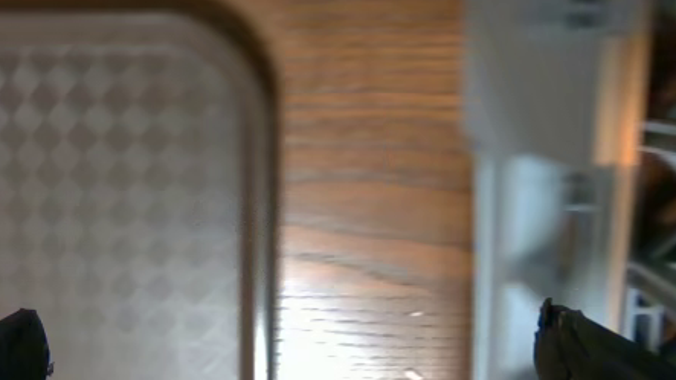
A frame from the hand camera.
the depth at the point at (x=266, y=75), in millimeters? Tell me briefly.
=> Somewhere near 210 millimetres.
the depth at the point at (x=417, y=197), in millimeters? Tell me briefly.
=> Somewhere near 220 millimetres.
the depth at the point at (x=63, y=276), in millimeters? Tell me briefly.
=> Somewhere near 228 millimetres.
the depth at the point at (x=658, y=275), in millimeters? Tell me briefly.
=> Somewhere near 188 millimetres.
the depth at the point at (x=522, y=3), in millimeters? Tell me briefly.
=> Somewhere near 158 millimetres.
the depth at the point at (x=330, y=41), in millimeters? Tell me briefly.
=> Somewhere near 207 millimetres.
